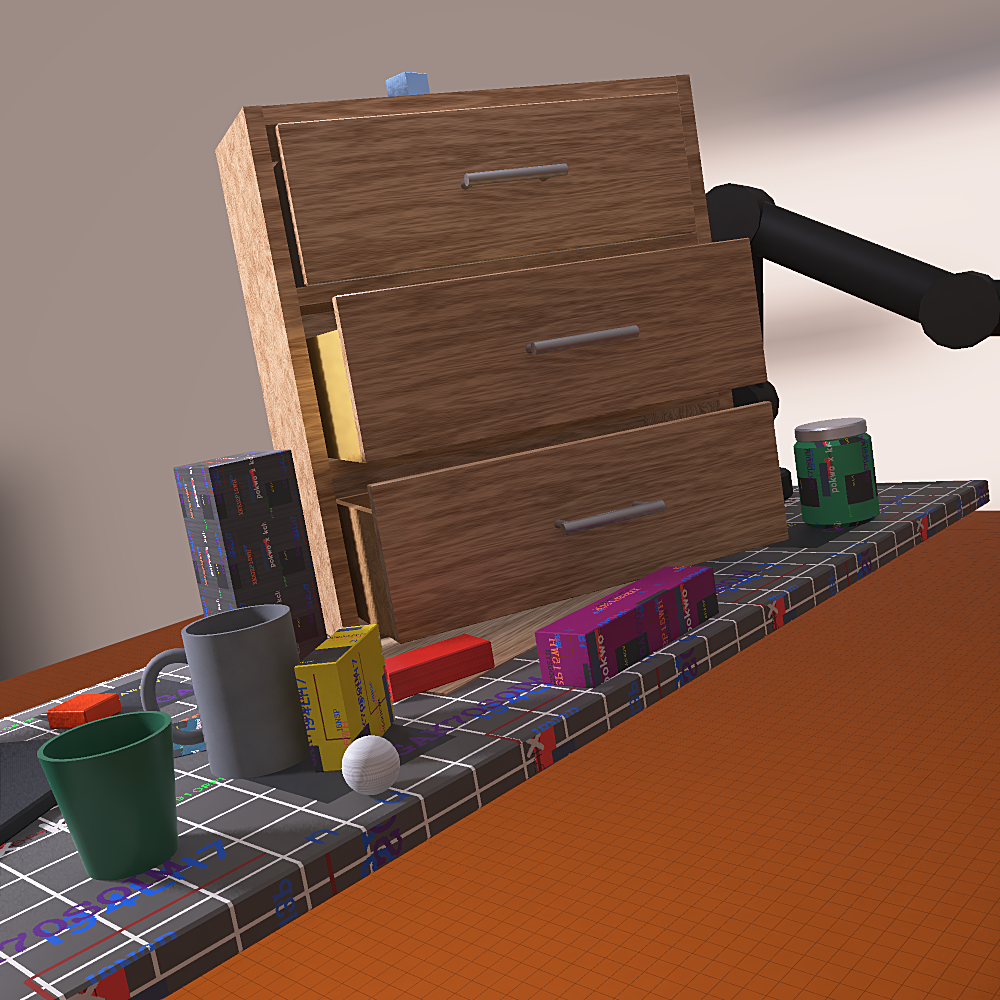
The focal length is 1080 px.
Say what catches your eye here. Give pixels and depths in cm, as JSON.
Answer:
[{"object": "cup", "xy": [116, 791], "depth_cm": 58.9}]

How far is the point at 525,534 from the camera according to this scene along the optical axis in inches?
37.89

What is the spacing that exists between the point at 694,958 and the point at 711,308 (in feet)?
4.666

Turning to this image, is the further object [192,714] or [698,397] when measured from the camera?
[698,397]

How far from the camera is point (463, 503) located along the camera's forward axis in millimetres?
938

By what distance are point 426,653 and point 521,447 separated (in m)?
0.432

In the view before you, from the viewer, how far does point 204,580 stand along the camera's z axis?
0.907 metres

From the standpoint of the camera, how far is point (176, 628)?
5.557 m

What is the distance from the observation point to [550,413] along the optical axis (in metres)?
0.965

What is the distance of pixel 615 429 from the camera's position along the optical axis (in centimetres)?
128.9

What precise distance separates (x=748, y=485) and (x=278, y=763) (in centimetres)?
54.1

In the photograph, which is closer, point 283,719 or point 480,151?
point 283,719

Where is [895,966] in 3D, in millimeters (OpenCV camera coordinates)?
(684, 807, 1876)

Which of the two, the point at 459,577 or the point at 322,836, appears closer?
the point at 322,836

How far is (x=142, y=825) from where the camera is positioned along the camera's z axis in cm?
60.0

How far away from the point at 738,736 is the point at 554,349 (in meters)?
2.281

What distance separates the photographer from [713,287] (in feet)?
3.351

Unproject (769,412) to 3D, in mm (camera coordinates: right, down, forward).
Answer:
(262, -85, 1054)
